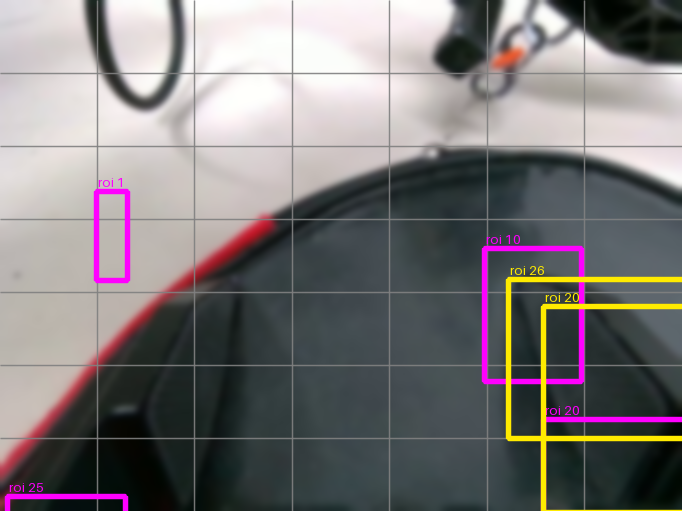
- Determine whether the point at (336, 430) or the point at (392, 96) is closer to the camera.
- The point at (336, 430)
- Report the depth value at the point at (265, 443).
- Approximately 0.084 m
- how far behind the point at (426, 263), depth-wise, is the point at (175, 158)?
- Approximately 0.034 m
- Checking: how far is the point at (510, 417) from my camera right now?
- Approximately 0.089 m
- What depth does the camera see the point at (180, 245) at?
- Approximately 0.119 m
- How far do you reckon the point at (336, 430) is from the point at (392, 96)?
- Approximately 0.130 m
